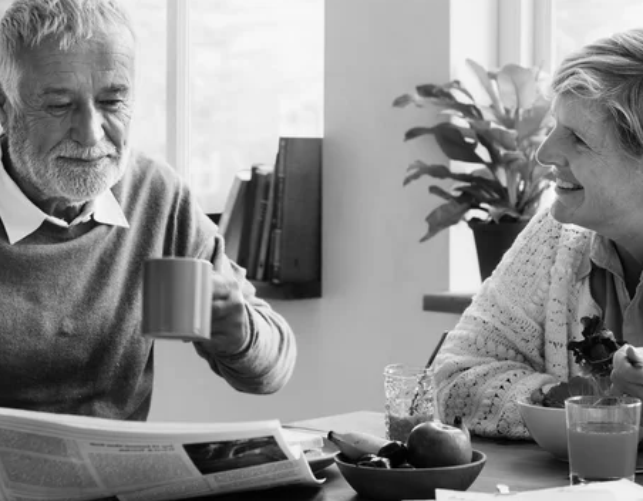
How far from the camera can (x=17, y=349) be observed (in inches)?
73.9

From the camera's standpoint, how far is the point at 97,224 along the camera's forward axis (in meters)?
2.02

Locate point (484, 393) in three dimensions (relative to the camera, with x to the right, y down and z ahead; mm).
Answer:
(264, 232, 1894)

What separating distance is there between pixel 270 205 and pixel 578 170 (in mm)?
1747

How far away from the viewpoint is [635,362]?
1.60 metres

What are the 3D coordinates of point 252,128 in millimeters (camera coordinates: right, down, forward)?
(-239, -420, 4052)

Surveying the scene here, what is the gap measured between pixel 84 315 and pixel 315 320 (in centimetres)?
177

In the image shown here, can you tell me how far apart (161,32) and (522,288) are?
248 centimetres

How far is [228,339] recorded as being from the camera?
5.63ft

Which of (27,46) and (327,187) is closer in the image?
(27,46)

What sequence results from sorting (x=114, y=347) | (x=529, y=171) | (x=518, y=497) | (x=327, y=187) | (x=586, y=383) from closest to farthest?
(x=518, y=497)
(x=586, y=383)
(x=114, y=347)
(x=529, y=171)
(x=327, y=187)

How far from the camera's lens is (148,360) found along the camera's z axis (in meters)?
2.05

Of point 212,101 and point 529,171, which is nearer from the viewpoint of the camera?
point 529,171

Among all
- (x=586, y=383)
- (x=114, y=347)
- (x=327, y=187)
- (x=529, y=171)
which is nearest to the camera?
(x=586, y=383)

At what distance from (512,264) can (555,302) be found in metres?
0.14

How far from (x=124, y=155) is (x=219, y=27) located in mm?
2271

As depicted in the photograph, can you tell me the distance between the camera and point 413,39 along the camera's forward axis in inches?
131

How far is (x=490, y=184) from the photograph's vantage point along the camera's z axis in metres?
3.06

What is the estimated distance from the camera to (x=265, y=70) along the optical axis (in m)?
4.01

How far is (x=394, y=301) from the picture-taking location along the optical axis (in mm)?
3435

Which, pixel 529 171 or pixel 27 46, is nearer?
pixel 27 46

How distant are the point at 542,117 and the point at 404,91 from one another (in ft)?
1.65

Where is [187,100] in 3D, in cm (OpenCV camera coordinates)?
(-48, -53, 417)
